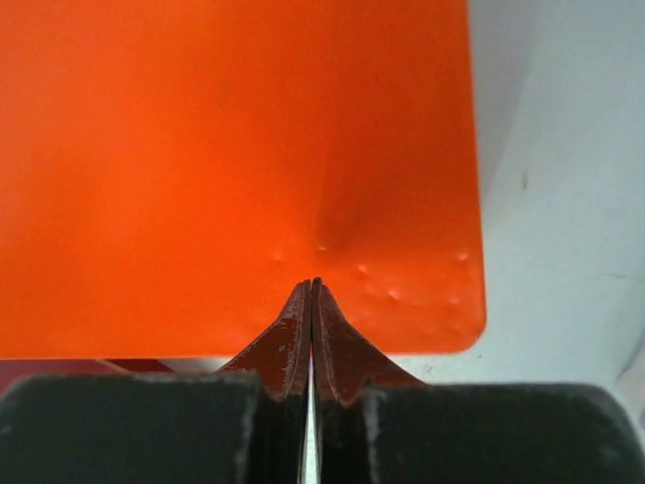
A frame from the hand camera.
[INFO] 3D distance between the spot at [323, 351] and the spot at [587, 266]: 18.0 cm
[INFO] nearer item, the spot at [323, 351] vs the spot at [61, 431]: The spot at [61, 431]
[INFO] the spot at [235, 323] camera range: 18.9 cm
